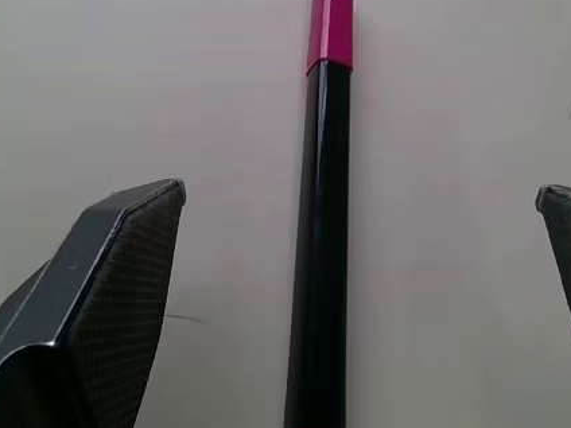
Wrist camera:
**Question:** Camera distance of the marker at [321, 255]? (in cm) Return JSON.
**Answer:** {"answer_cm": 11.7}

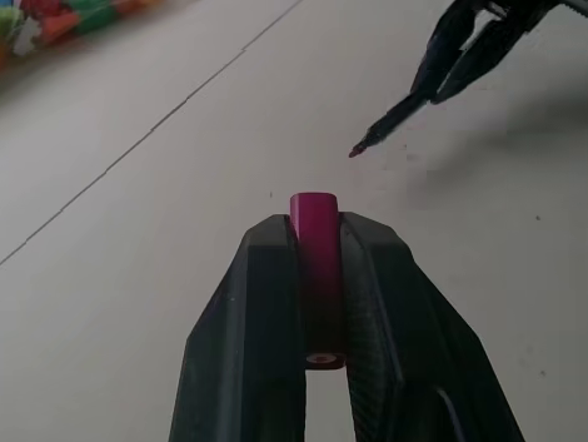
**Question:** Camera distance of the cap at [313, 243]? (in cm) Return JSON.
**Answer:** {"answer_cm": 8.8}

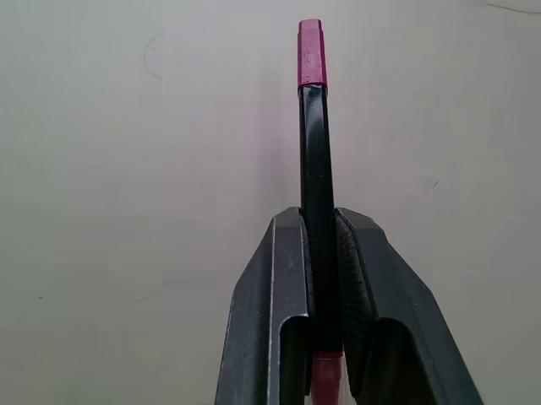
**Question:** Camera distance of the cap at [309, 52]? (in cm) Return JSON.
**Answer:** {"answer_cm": 10.7}

